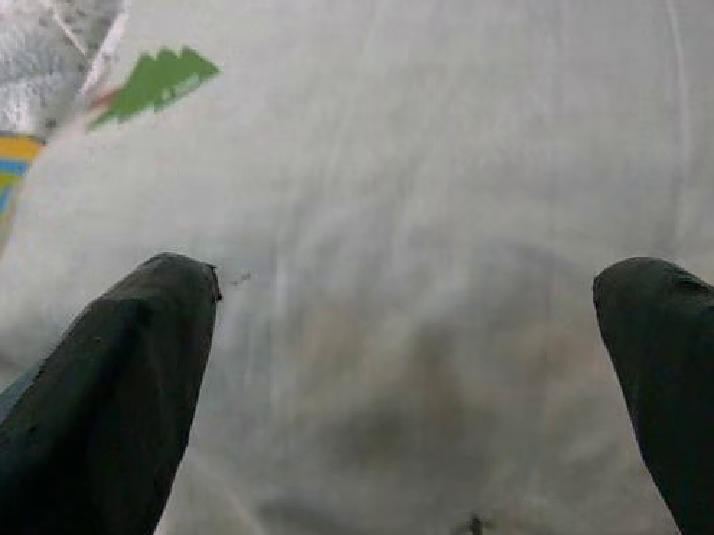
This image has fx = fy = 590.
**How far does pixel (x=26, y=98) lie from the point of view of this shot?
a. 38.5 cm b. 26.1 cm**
a. 38.5 cm

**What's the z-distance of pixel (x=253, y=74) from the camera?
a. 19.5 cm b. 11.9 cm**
a. 19.5 cm

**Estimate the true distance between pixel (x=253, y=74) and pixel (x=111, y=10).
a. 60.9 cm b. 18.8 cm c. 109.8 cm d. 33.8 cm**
d. 33.8 cm

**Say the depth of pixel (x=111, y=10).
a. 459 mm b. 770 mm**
a. 459 mm

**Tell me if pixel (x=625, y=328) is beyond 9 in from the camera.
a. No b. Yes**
a. No

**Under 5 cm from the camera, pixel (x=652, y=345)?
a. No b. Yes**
a. No

